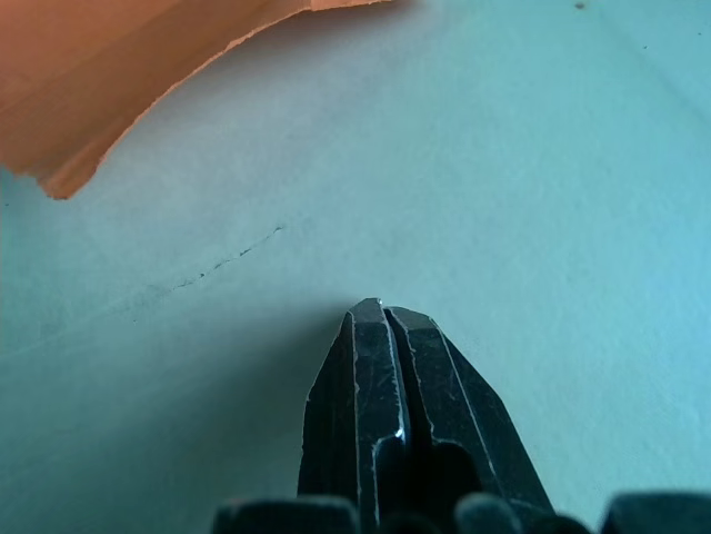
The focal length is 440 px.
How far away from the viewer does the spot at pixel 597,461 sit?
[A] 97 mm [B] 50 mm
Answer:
A
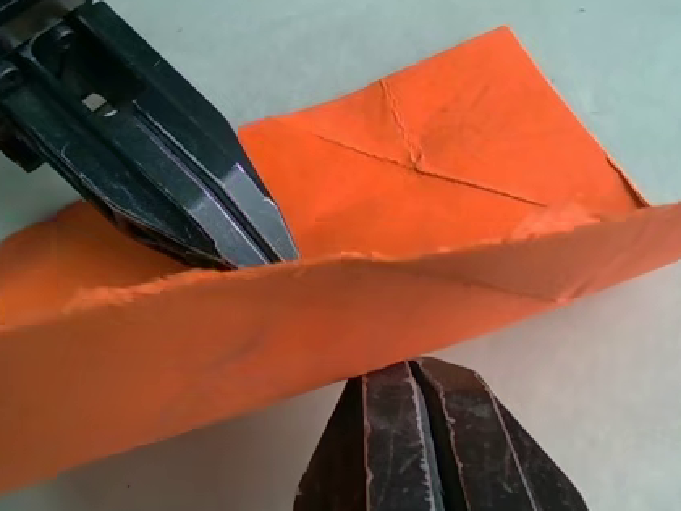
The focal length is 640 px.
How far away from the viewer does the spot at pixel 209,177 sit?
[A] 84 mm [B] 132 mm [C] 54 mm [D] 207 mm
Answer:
B
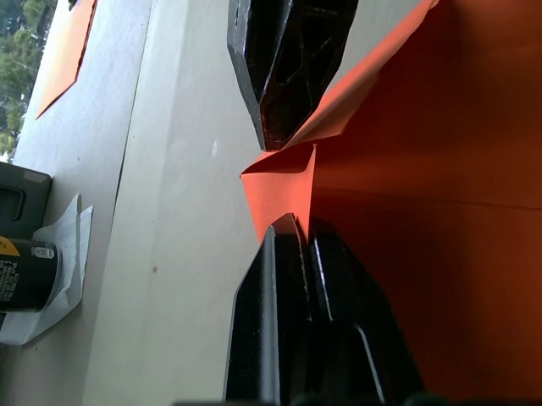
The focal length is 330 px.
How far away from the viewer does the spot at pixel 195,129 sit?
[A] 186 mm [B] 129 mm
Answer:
A
